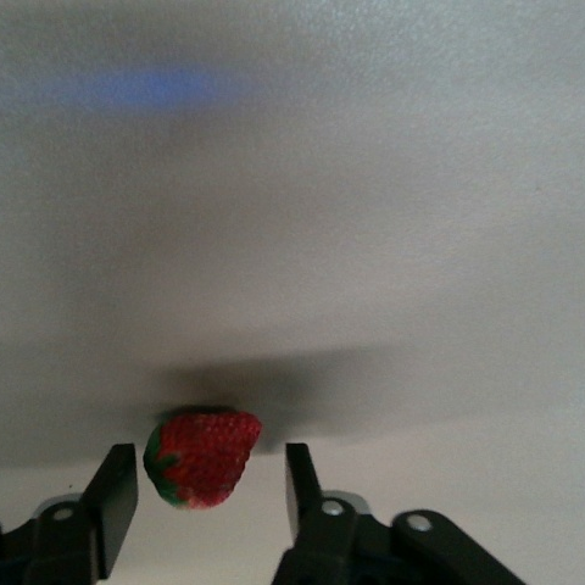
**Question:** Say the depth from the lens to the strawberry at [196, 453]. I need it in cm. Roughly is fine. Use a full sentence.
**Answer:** In this image, the depth of the strawberry at [196, 453] is roughly 15 cm.

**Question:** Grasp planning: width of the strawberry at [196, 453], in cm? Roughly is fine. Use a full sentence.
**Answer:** From the image, the width of the strawberry at [196, 453] is estimated at 3 cm.

